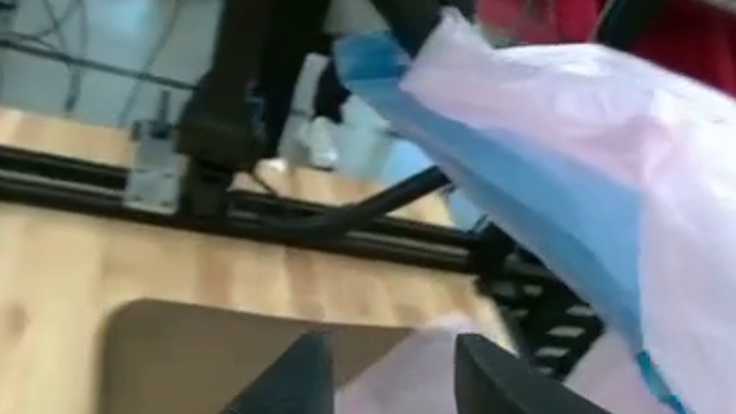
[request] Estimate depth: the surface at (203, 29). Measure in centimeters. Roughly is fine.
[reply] ~328 centimeters
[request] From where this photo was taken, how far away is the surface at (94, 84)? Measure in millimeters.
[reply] ~2440 millimeters
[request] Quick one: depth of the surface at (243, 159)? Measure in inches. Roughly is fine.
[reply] ~25 inches
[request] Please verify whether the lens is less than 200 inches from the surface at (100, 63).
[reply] Yes
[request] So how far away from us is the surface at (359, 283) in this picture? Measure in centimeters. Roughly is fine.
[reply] ~72 centimeters
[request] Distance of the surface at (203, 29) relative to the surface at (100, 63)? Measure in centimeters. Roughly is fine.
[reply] ~83 centimeters
